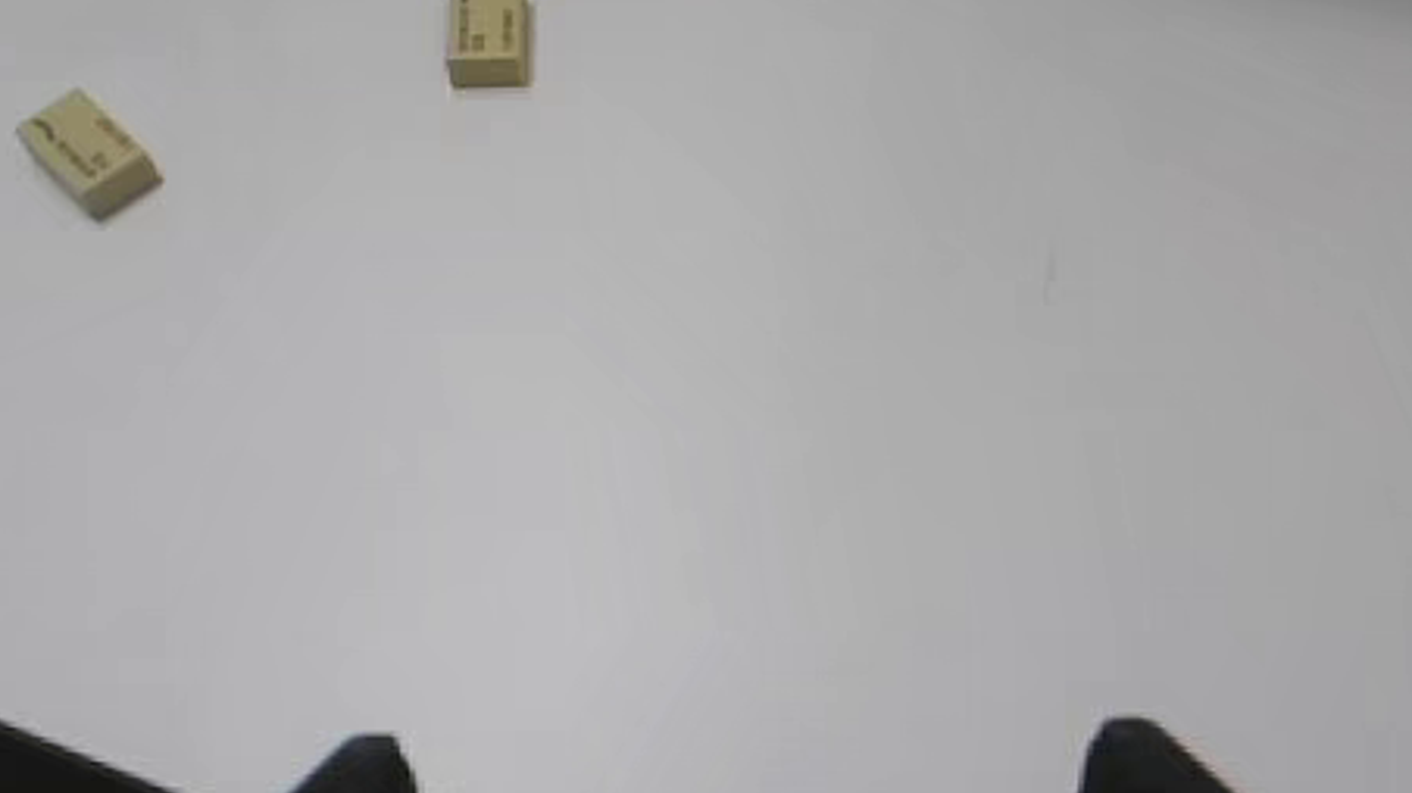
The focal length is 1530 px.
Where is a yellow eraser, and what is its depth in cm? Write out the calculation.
Location: (73, 142)
Endpoints: (47, 109), (131, 197)
Span in pixels = sqrt((131 - 47)^2 + (197 - 109)^2) = 122 px
Physical span: about 3.3 cm
Distance = focal length * physical span / span in pixels = 1530 * 3.3 / 122 = 41.4 cm
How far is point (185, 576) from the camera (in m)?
0.36
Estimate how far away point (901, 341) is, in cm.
39.2
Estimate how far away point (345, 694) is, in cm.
34.8
